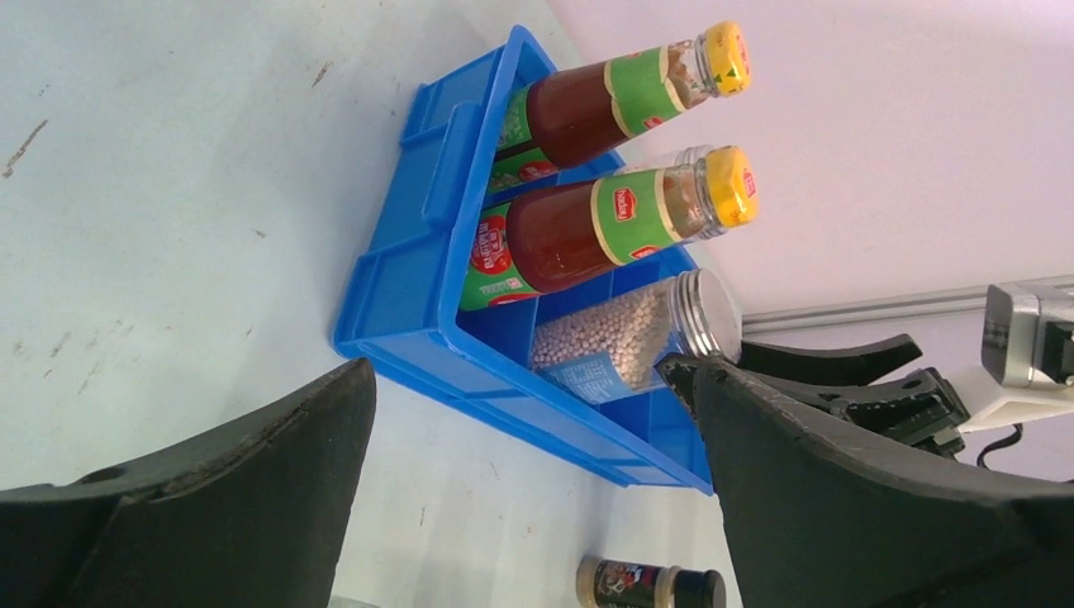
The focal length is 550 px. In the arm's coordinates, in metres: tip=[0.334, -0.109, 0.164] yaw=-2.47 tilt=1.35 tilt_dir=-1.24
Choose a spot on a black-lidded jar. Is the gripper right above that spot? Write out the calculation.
Black-lidded jar: pixel (617, 583)
Where the gripper would land: (240, 406)
Offset right in the picture: about 0.282 m
Offset up in the picture: about -0.111 m
Picture right, in the arm's axes = (cos(yaw), sin(yaw)) = (cos(-2.47), sin(-2.47)) = (-0.783, -0.622)
Picture up, in the arm's axes = (-sin(yaw), cos(yaw)) = (0.622, -0.783)
Move = offset right * picture right + offset up * picture up = 0.282 * (-0.783, -0.622) + (-0.111) * (0.622, -0.783) = (-0.290, -0.088) m
New position = tip + move = (0.334, -0.109) + (-0.290, -0.088) = (0.044, -0.197) m
Length of the move = sqrt((-0.290)^2 + (-0.088)^2) = 0.303 m
Lined up (within 0.02 m)? 0.303 >= 0.02, so no
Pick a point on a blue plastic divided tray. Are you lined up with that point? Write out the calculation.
Blue plastic divided tray: pixel (452, 354)
Where the gripper would land: (240, 406)
Offset right in the picture: about 0.059 m
Offset up in the picture: about 0.025 m
Picture right, in the arm's axes = (cos(yaw), sin(yaw)) = (cos(-2.47), sin(-2.47)) = (-0.783, -0.622)
Picture up, in the arm's axes = (-sin(yaw), cos(yaw)) = (0.622, -0.783)
Move = offset right * picture right + offset up * picture up = 0.059 * (-0.783, -0.622) + 0.025 * (0.622, -0.783) = (-0.031, -0.056) m
New position = tip + move = (0.334, -0.109) + (-0.031, -0.056) = (0.303, -0.165) m
Length of the move = sqrt((-0.031)^2 + (-0.056)^2) = 0.064 m
Lined up (within 0.02 m)? 0.064 >= 0.02, so no
